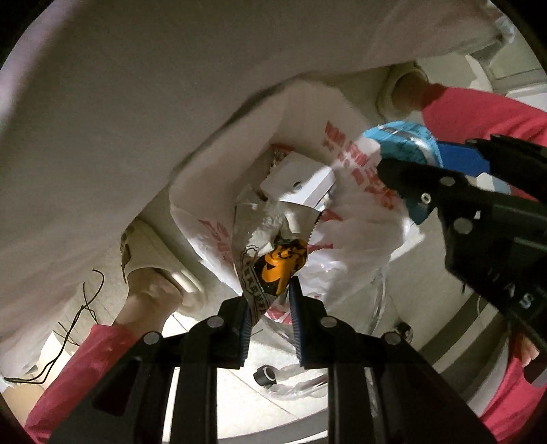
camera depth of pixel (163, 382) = 2.0 in
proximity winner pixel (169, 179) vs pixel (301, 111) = pixel (169, 179)
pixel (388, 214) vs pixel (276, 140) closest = pixel (388, 214)
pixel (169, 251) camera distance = 15.6 in
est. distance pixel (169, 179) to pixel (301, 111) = 6.7 in
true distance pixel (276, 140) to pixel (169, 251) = 11.9 in
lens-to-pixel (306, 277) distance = 10.8 in
